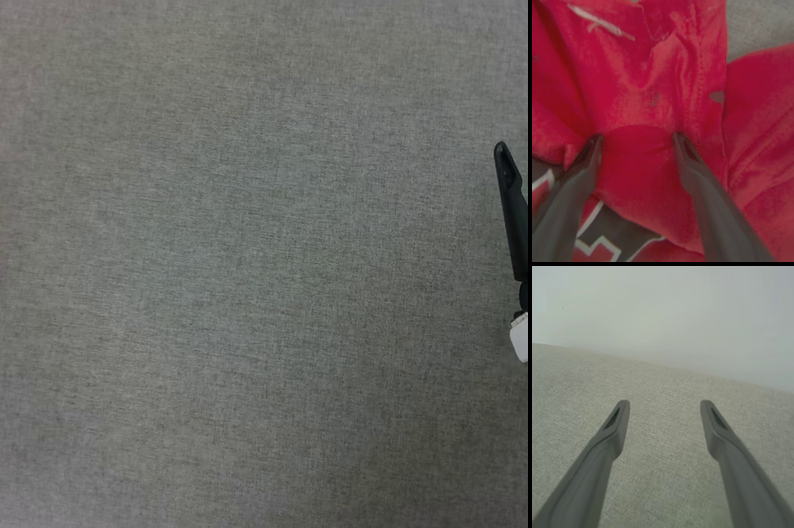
Measured from the camera, point column 777, row 44 is 10 cm away.
As the crow flies, point column 762, row 29 to point column 777, row 44 is 1 cm.
The real-world distance between point column 792, row 31 and point column 741, row 37 is approximately 3 cm.
The distance of point column 740, row 44 from point column 773, row 28 is about 2 cm.
